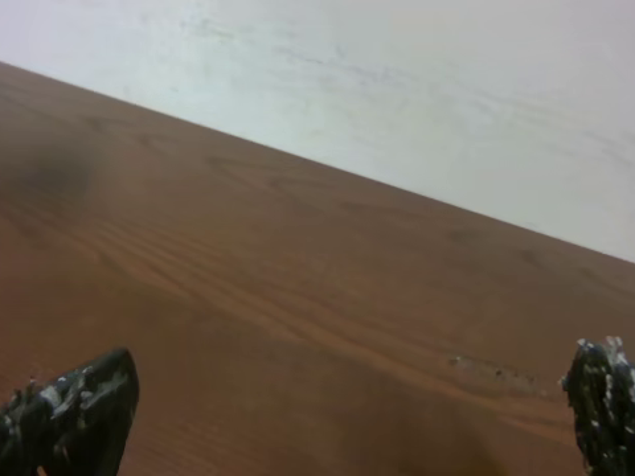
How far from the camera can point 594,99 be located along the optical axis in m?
0.484

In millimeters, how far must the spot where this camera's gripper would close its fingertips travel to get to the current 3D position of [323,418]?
202

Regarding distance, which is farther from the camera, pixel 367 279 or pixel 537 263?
pixel 537 263

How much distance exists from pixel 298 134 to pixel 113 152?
9.64 inches

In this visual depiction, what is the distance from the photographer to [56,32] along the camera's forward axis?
2.284 ft

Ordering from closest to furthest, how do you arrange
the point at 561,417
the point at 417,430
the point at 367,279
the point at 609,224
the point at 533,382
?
the point at 417,430
the point at 561,417
the point at 533,382
the point at 367,279
the point at 609,224

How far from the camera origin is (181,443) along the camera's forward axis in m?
0.252

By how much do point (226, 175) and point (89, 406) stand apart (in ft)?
1.613

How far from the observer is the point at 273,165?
1.965 ft

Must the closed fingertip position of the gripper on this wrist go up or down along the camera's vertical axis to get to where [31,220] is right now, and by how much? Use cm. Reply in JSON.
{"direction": "up", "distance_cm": 5.1}

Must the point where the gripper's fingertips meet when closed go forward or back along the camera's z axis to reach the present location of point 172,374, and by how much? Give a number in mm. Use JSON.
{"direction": "forward", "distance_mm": 197}

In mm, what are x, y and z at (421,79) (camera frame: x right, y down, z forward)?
(134, -203, 540)

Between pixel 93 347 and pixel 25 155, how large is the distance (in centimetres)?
32.9

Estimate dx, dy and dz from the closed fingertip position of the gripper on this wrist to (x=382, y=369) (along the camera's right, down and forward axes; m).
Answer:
(0.044, 0.065, 0.227)

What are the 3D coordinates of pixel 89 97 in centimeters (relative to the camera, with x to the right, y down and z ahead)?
(-36.4, -22.6, 70.7)

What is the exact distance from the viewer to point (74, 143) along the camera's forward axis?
0.559m

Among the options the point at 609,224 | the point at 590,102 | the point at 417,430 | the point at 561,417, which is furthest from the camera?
the point at 609,224

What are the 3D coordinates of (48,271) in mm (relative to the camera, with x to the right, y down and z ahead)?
(-215, 27, 356)

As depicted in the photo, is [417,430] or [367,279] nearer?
[417,430]

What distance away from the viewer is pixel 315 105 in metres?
0.601

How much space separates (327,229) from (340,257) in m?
0.053

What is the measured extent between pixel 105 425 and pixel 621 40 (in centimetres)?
58.8

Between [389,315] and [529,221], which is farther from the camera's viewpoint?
[529,221]

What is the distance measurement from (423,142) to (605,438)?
527mm

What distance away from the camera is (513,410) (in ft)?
1.002

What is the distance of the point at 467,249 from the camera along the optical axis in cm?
49.5

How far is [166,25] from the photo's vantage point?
626 millimetres
